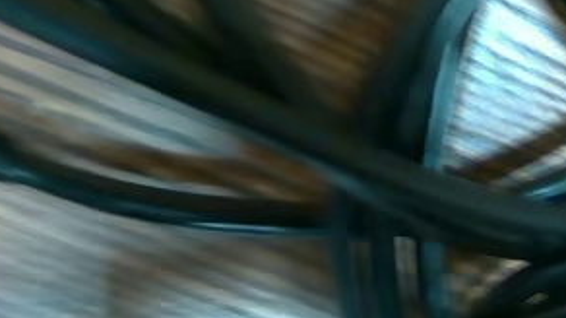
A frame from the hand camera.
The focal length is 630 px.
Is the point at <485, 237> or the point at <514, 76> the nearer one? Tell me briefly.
Should be the point at <485, 237>.
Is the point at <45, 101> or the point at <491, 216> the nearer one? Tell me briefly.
Should be the point at <491, 216>.
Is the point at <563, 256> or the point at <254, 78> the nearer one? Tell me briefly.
Should be the point at <563, 256>.
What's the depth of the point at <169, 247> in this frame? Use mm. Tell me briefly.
108 mm, roughly.
